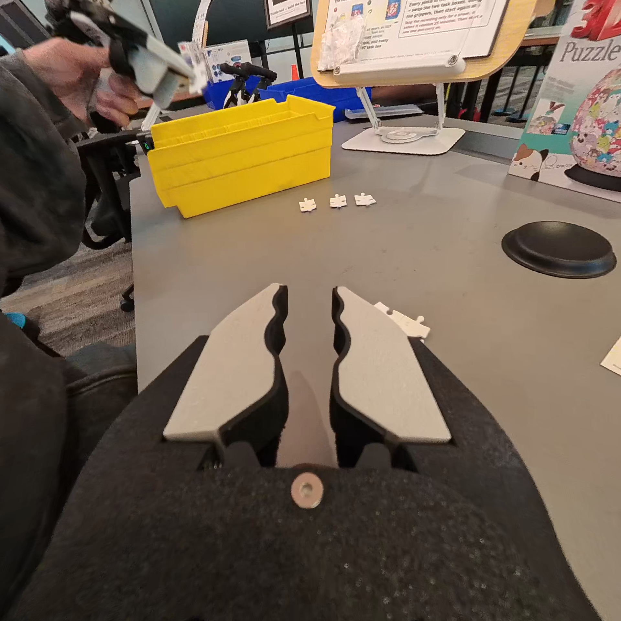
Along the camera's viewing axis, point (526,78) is 330 cm out.
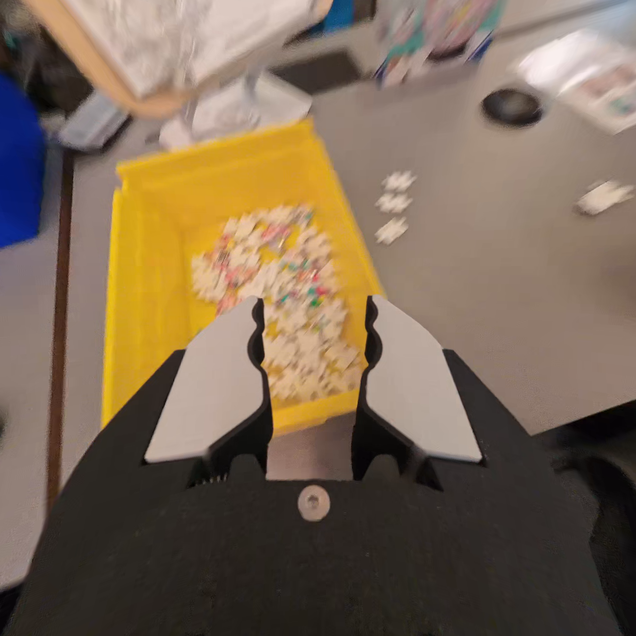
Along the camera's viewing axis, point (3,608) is 30 cm out.
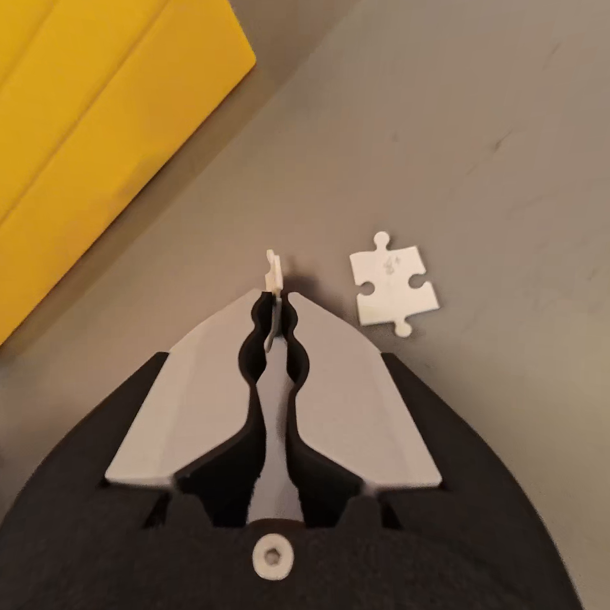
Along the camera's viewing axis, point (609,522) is 10 cm out.
